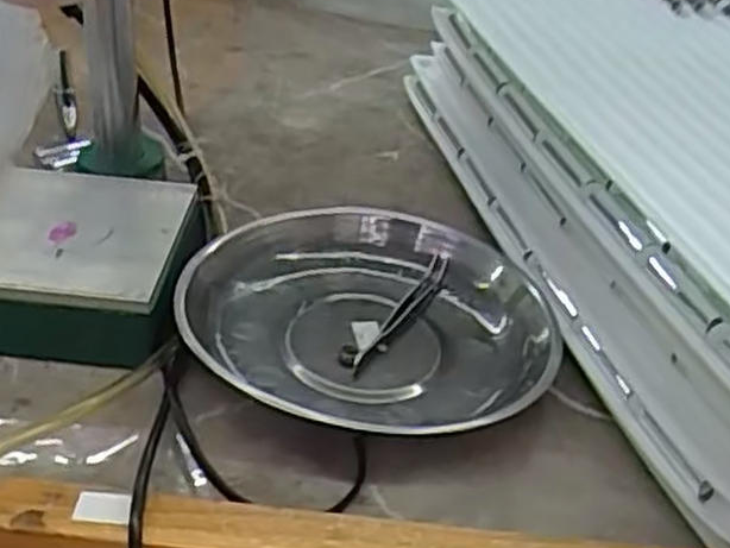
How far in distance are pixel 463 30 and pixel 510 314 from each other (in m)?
0.26

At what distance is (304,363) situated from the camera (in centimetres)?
52.6

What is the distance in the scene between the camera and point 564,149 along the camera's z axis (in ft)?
1.79

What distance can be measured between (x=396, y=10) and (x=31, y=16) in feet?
1.33

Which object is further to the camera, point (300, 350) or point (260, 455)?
point (300, 350)

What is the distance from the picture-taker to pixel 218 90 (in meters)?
0.81

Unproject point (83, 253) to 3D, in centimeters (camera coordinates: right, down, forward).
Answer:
(-15.7, -1.1, 52.3)

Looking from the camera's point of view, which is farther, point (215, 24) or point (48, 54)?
point (215, 24)

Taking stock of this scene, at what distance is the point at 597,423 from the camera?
50.5 centimetres

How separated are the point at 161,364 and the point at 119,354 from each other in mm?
25

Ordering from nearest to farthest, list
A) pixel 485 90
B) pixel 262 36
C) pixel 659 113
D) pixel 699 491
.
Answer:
pixel 699 491 < pixel 659 113 < pixel 485 90 < pixel 262 36

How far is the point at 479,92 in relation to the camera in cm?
66.1

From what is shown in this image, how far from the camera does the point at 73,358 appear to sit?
517 millimetres

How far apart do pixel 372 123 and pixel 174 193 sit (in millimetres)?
254

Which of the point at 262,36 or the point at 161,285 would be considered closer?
the point at 161,285

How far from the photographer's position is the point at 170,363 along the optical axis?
50.6 centimetres

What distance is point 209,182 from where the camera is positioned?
639 millimetres

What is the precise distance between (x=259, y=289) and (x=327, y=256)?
52mm

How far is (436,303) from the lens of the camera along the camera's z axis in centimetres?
58.3

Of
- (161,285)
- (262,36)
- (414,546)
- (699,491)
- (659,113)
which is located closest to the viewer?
(414,546)

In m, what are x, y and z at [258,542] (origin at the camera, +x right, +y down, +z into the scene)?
(-0.045, 0.114, 0.404)

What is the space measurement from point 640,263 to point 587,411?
0.301 ft

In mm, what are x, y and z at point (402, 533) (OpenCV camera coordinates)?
(16, 111, 409)
